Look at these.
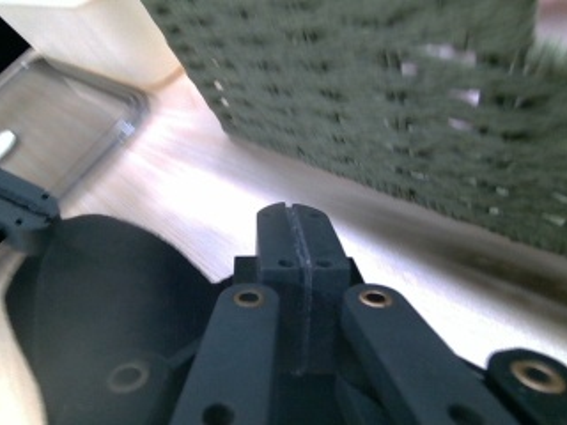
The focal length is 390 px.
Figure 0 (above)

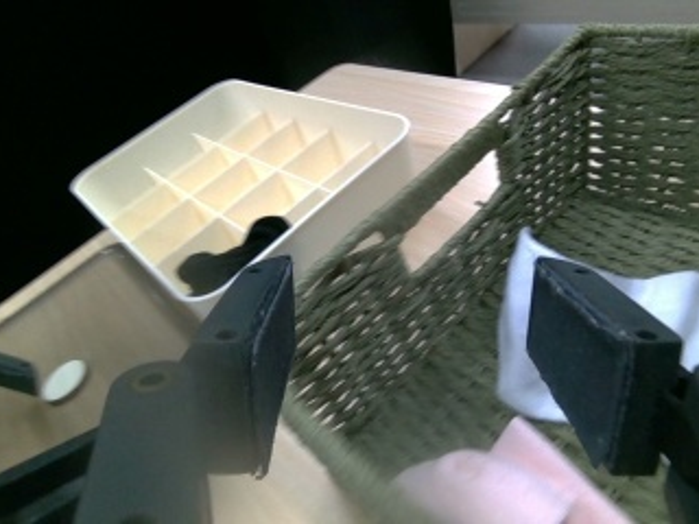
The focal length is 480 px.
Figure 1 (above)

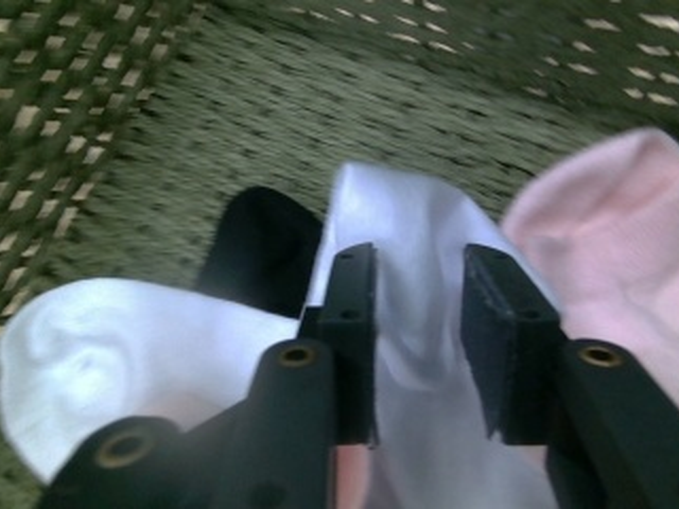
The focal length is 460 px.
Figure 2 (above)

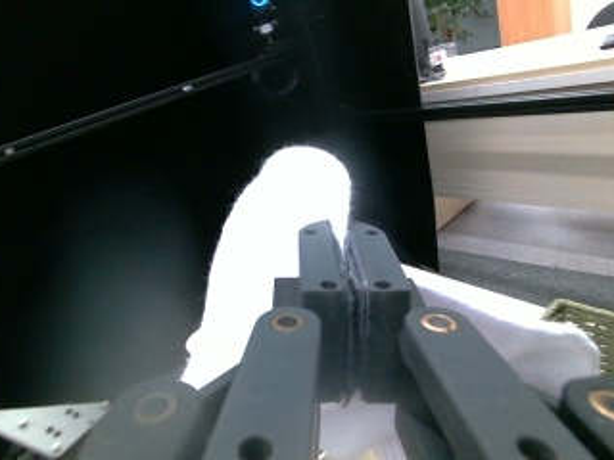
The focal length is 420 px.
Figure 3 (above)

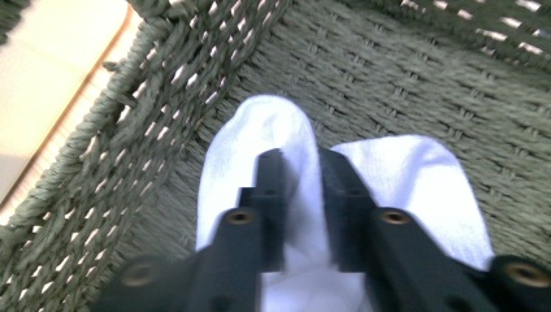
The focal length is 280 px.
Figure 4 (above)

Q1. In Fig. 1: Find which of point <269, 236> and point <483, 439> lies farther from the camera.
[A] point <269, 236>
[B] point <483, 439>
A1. [A] point <269, 236>

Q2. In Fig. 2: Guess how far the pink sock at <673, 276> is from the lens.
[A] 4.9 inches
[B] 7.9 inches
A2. [A] 4.9 inches

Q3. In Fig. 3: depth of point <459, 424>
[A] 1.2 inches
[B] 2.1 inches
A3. [B] 2.1 inches

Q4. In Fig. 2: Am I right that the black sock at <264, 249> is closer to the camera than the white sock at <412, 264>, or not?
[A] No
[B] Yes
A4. [A] No

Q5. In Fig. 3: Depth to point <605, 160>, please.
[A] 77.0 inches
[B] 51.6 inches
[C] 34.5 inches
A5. [B] 51.6 inches

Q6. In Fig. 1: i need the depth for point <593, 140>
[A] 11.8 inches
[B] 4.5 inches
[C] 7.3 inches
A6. [A] 11.8 inches

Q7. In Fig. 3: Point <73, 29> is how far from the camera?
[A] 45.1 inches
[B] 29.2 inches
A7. [A] 45.1 inches

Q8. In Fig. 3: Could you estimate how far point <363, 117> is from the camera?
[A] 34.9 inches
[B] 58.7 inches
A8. [B] 58.7 inches

